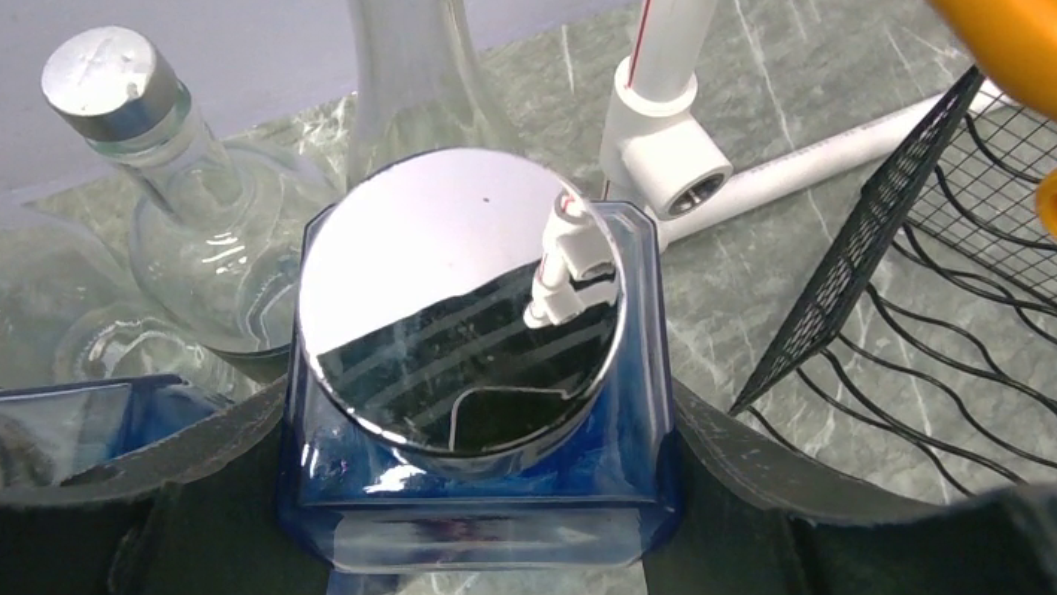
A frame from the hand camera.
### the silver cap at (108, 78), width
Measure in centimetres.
3.2

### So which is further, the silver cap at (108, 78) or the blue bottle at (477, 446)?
silver cap

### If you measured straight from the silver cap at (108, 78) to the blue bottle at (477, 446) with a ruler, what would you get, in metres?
0.167

